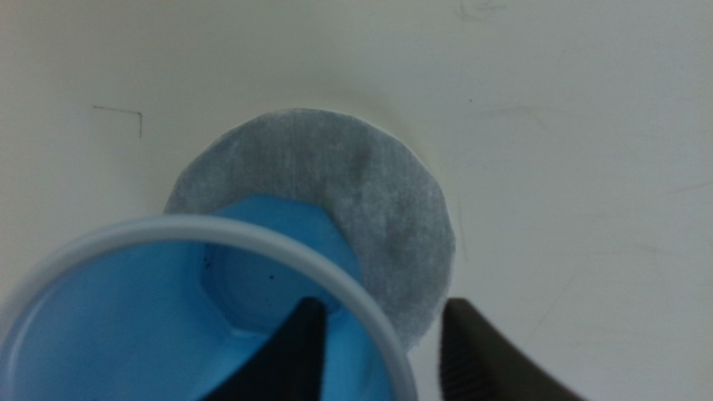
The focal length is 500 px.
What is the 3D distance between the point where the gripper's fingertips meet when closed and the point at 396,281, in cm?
3.6

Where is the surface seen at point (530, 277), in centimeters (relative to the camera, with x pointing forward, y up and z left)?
(15.7, -2.3, -5.7)

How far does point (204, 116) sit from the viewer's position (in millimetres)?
148

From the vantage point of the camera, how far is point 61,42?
146 mm

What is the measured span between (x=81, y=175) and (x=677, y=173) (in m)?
0.179

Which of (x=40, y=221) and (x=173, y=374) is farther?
(x=40, y=221)

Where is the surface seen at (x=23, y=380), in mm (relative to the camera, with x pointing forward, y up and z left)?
(115, -41, 75)

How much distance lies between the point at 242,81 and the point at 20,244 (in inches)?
3.42

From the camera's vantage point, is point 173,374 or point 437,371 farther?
point 437,371

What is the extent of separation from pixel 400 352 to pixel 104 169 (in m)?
0.107

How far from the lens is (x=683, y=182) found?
0.496ft

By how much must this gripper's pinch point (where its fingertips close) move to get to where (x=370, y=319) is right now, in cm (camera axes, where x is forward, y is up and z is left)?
(3.7, -0.4, 0.1)

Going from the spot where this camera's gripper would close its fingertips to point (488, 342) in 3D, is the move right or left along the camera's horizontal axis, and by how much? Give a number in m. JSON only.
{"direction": "right", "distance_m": 0.018}

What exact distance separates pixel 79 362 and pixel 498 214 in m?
0.120

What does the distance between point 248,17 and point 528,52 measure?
0.080 m

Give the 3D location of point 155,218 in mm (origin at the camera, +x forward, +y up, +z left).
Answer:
(152, -5, 58)

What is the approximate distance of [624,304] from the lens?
0.159 m

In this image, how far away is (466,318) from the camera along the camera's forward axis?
0.341ft

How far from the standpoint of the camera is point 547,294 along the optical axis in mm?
158

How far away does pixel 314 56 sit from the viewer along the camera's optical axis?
5.73 inches

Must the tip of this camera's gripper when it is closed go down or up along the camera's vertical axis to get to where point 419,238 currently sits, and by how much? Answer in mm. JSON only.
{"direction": "up", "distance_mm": 21}

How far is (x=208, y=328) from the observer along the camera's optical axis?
0.148 meters

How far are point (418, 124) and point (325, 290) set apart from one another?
0.057 meters

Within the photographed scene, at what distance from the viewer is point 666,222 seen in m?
0.154
